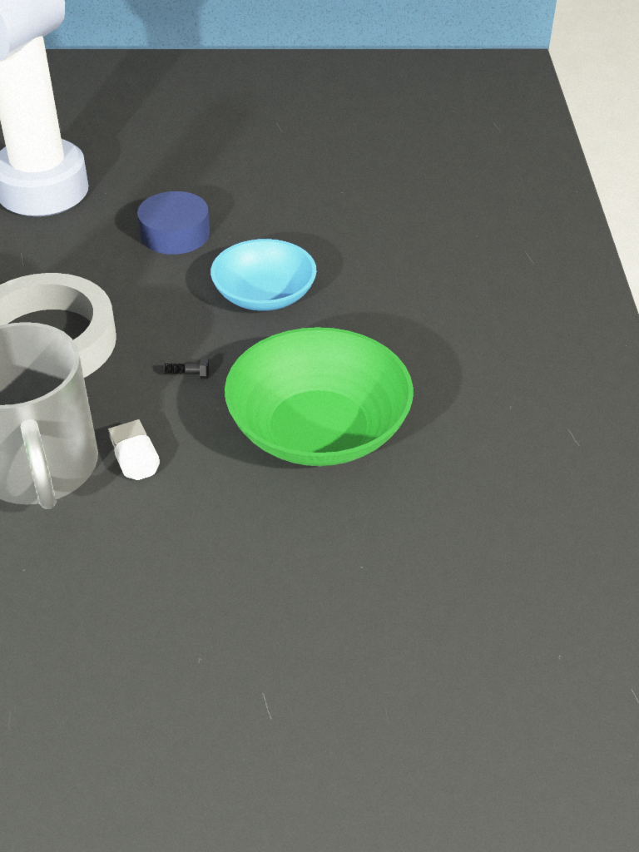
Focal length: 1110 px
How far should the jaws open to grab the bowl located at column 319, row 395, in cm? Tell me briefly.
Answer:
About 12 cm.
Which is nearer to the camera, would you say: the mug or the bolt? Tell me briefly.
Answer:
The mug.
What's the length of the vector from the plug located at column 134, row 450 to the mug located at column 44, row 418, in cm? Tell me briefly.
Answer:
Roughly 7 cm in a straight line.
With the gripper opened to 1 cm, will the plug fit between the fingers? True or false?
Answer:
False
